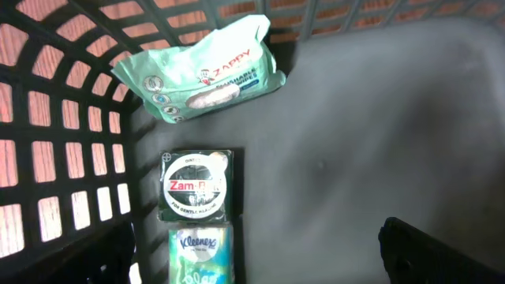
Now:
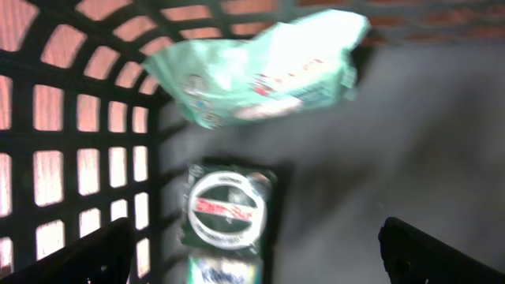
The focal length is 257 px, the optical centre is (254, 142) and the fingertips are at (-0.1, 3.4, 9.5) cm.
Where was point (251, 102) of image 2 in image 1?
[200, 91]
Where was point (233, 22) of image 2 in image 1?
[178, 33]
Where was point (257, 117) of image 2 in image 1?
[208, 105]
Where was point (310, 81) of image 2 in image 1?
[241, 69]
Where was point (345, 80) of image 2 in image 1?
[269, 66]
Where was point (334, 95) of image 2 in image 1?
[262, 78]
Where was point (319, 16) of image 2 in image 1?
[242, 21]
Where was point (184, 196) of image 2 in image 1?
[159, 182]
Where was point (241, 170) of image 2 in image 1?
[204, 151]
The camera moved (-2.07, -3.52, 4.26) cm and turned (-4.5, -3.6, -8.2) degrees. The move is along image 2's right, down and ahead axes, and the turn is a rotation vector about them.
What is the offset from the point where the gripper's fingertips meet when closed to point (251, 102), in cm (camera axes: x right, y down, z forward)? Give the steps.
Same point in image 1: (200, 91)
Lens distortion: small
With the camera's turn undone = (200, 91) rotated by (4.5, 3.6, 8.2) degrees = (225, 64)
Disparity in y = 64 − 102 = -38 px
Pixels from centre = 64 − 142 = -78 px
Depth = (focal length × move down − pixels from centre × move ahead) / disparity = (257 × (-3.52) − (-78) × 4.26) / (-38) = (-904.64 − (-332.28)) / (-38) = -572.36 / (-38) = 15.1 cm
Right of the camera = (x − centre x) × depth / focal length = (251 − 254) × 15.1 / 257 = -0.2 cm
Down from the camera = (y − centre y) × depth / focal length = (102 − 142) × 15.1 / 257 = -2.4 cm
From the fingertips = (right, down, depth) − fingertips = (-0.2, -2.4, 15.1) − (-0.1, 3.4, 9.5) = (-0.1, -5.8, 5.6) cm
Between the fingers? no
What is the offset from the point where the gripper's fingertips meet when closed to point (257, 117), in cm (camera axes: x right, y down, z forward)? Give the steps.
Same point in image 1: (208, 105)
Lens distortion: small
With the camera's turn undone = (208, 105) rotated by (4.5, 3.6, 8.2) degrees = (231, 79)
Disparity in y = 79 − 117 = -38 px
Pixels from centre = 79 − 142 = -63 px
Depth = (focal length × move down − pixels from centre × move ahead) / disparity = (257 × (-3.52) − (-63) × 4.26) / (-38) = (-904.64 − (-268.38)) / (-38) = -636.26 / (-38) = 16.7 cm
Right of the camera = (x − centre x) × depth / focal length = (257 − 254) × 16.7 / 257 = 0.2 cm
Down from the camera = (y − centre y) × depth / focal length = (117 − 142) × 16.7 / 257 = -1.6 cm
From the fingertips = (right, down, depth) − fingertips = (0.2, -1.6, 16.7) − (-0.1, 3.4, 9.5) = (0.3, -5.0, 7.2) cm
Between the fingers? no
